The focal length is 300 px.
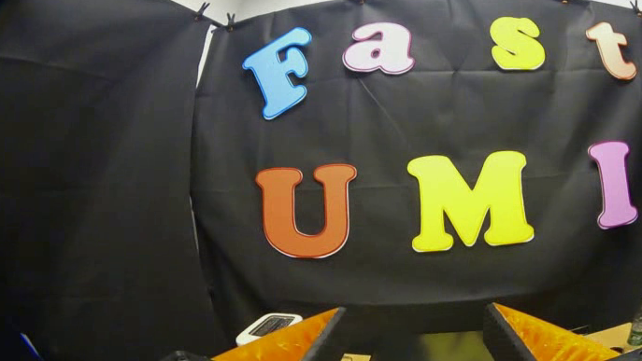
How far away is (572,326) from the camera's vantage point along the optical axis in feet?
1.736

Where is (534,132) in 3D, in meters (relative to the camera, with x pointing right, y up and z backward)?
(0.580, 0.158, -0.662)

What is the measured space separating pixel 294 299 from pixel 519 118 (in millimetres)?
876

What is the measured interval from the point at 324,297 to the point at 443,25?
40.11 inches

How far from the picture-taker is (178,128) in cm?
89.0

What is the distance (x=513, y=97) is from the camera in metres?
0.688

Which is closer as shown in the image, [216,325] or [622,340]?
[622,340]

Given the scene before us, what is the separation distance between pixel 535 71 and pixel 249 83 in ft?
3.105

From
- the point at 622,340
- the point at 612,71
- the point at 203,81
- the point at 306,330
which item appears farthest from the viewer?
the point at 203,81

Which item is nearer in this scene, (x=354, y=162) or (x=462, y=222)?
(x=462, y=222)

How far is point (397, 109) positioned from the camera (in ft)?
2.661

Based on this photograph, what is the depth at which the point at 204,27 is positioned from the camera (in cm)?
100.5

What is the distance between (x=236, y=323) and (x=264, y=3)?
4.884 ft

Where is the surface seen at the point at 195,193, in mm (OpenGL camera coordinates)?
(-422, -46, -927)

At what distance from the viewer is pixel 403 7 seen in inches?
33.84

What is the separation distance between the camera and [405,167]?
0.773m

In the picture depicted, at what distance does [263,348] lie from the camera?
0.103 m

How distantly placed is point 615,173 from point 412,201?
60.7 centimetres

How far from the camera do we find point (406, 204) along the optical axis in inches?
29.41

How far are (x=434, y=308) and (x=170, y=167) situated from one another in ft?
2.912

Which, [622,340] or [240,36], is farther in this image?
[240,36]

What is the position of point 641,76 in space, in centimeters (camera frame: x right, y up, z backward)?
(98.8, 42.0, -47.5)

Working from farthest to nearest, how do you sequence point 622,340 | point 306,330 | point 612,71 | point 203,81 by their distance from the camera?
point 203,81 → point 612,71 → point 622,340 → point 306,330
